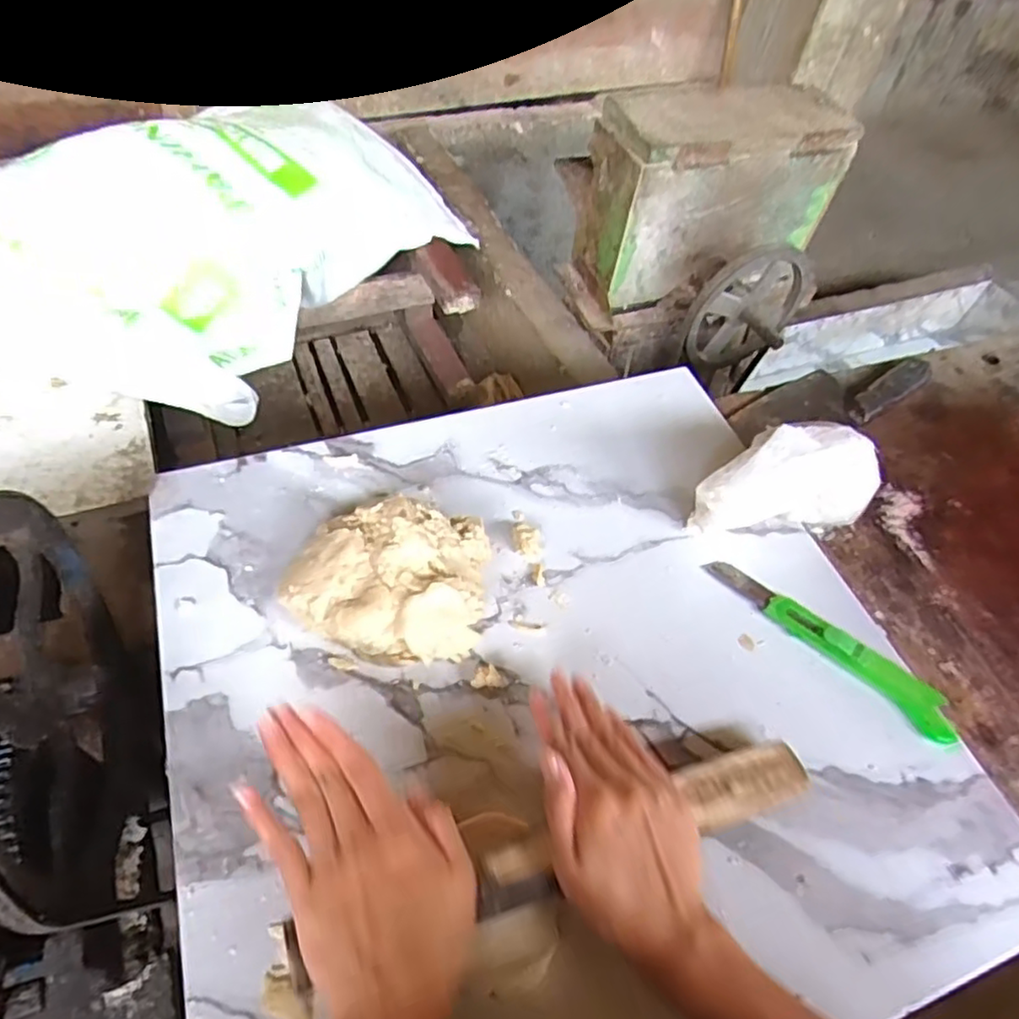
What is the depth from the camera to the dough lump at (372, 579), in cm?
45.7
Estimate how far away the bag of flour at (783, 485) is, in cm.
51.6
